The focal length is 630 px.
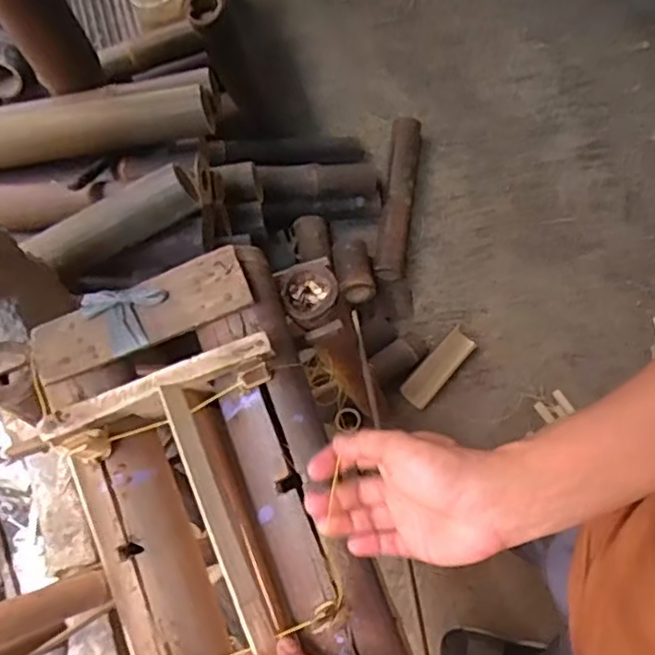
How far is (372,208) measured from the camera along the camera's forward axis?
1.553m

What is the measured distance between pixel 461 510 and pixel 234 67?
124.2 cm

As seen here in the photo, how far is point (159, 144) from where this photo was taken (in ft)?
3.197

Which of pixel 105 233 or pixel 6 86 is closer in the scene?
pixel 105 233

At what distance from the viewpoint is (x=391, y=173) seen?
1620 mm

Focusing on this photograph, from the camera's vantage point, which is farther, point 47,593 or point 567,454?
point 47,593

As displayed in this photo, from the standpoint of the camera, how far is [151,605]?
18.90 inches

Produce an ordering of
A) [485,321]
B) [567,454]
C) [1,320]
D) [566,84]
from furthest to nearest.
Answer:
1. [566,84]
2. [485,321]
3. [1,320]
4. [567,454]

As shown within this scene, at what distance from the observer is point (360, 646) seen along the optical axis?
46.0 cm

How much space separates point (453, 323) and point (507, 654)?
2.465ft

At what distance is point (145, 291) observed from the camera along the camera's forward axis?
540 mm

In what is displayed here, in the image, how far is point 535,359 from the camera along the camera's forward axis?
58.13 inches

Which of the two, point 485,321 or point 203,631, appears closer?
point 203,631

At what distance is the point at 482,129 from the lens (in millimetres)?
1676

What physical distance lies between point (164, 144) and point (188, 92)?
0.084 m

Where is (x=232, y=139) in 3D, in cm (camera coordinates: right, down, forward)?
(-21.5, -43.6, 151.3)

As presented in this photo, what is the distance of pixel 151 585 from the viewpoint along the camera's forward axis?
488mm

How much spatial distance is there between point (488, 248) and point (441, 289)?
16.7 centimetres

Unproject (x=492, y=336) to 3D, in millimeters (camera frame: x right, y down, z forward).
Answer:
(406, 23, 1502)

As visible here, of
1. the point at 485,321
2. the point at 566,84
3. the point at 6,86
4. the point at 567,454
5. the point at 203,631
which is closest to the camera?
the point at 567,454

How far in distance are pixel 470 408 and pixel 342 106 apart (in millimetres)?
891

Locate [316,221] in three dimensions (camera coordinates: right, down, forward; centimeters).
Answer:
(-2.1, -24.8, 149.7)

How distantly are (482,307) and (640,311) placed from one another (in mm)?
400
